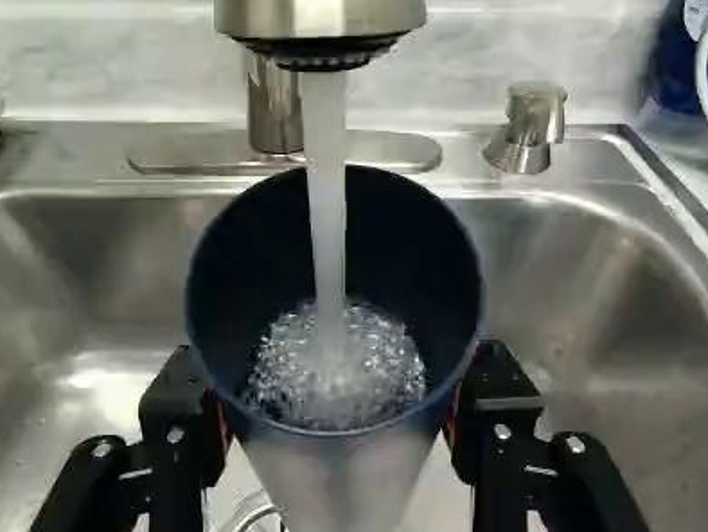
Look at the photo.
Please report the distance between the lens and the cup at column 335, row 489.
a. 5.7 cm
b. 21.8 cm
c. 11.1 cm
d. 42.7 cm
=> c
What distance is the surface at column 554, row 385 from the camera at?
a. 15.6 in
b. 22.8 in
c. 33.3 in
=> a
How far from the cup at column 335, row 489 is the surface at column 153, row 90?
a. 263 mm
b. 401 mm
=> b
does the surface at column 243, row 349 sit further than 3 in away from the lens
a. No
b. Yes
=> b
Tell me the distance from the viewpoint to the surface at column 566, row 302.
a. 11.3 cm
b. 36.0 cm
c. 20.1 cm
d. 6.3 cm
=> b
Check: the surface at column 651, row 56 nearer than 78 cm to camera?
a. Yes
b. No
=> a
